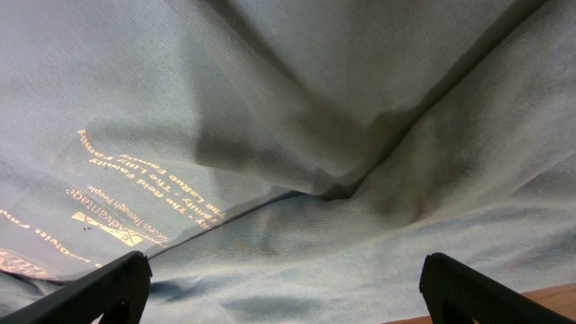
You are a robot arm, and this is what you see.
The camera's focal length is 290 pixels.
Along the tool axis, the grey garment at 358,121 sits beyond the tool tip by 3 centimetres.
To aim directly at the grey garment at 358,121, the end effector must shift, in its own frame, up.
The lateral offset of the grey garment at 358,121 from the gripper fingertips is 3 centimetres to the right.
